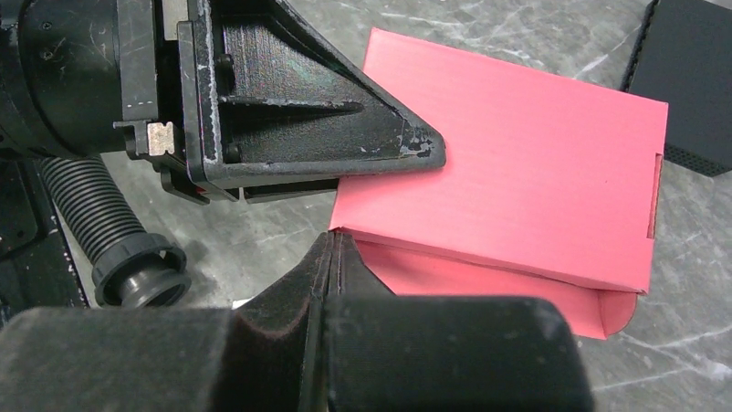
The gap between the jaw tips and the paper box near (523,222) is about 7.1 centimetres.
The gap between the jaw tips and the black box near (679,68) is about 39.0 centimetres.
